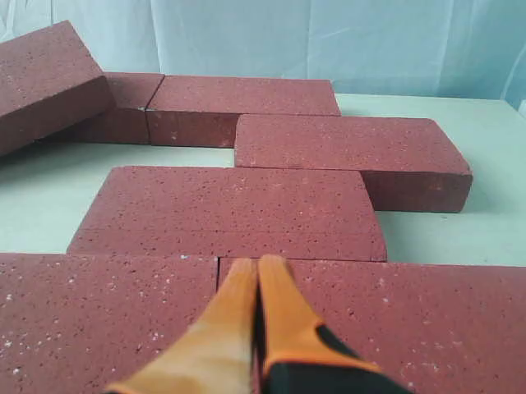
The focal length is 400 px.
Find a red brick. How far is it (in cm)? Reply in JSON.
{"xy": [249, 213], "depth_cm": 33.7}
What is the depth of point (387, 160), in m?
0.409
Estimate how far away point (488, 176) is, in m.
0.472
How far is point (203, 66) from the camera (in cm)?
67.2
